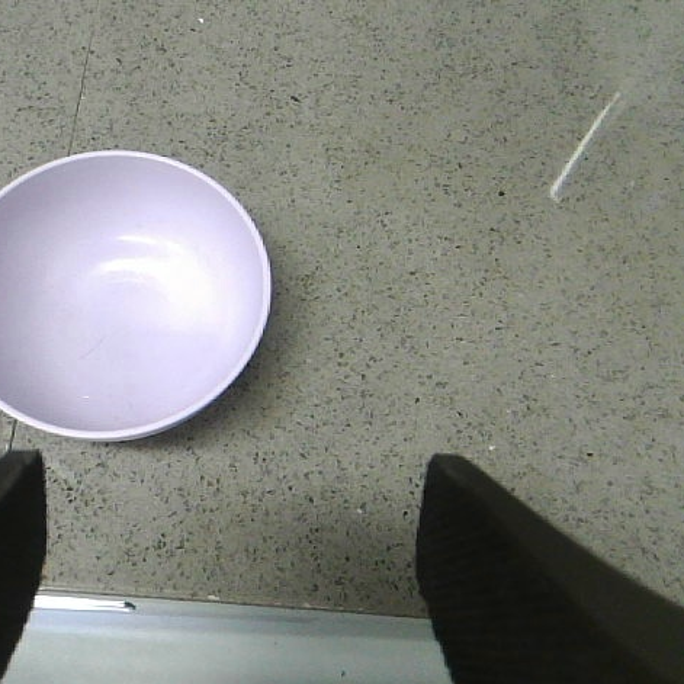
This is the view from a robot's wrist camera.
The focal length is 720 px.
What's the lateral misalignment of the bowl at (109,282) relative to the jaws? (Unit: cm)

6.0 centimeters to the left

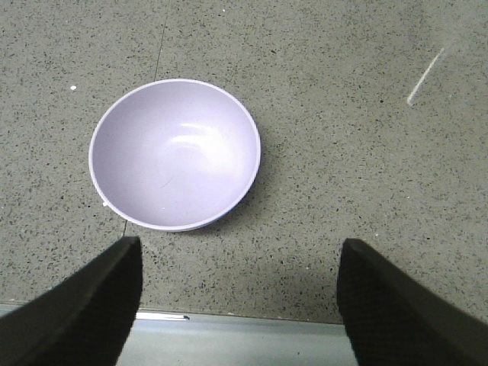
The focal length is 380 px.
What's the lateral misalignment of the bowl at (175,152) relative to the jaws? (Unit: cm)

5.9 centimeters to the left

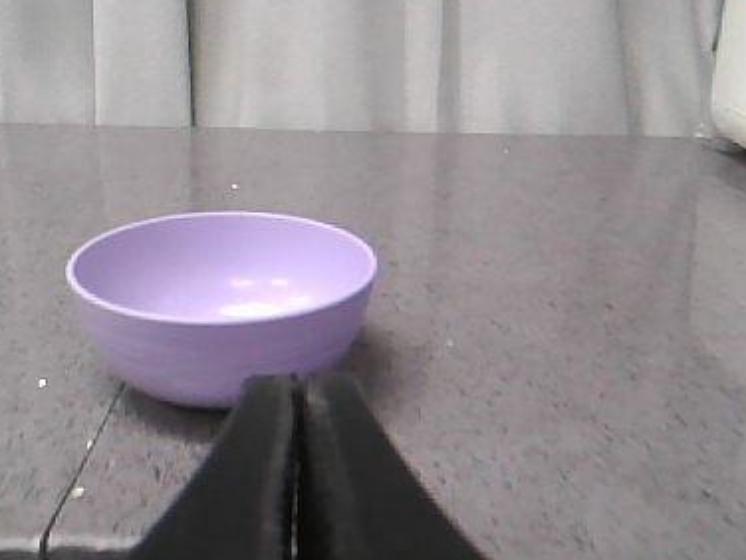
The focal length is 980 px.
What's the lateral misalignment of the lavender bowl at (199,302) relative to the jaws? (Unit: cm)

4.6 centimeters to the left

